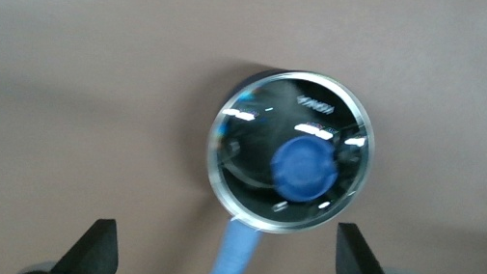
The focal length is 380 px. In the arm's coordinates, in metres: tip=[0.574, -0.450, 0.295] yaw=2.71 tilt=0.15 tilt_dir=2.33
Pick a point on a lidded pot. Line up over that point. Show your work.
Lidded pot: pixel (248, 147)
Going straight down, the gripper lands at: (211, 136)
Offset right in the picture ≈ 0.039 m
Offset up in the picture ≈ -0.020 m
Picture right, in the arm's axes = (cos(yaw), sin(yaw)) = (cos(2.71), sin(2.71)) = (-0.908, 0.418)
Picture up, in the arm's axes = (-sin(yaw), cos(yaw)) = (-0.418, -0.908)
Move = offset right × picture right + offset up × picture up = 0.039 × (-0.908, 0.418) + (-0.020) × (-0.418, -0.908) = (-0.027, 0.034) m
New position = tip + move = (0.574, -0.450) + (-0.027, 0.034) = (0.547, -0.416) m
Distance to move = √((-0.027)² + 0.034²) = 0.043 m
Lined up before the move (within 0.02 m)? 0.043 ≥ 0.02, so no
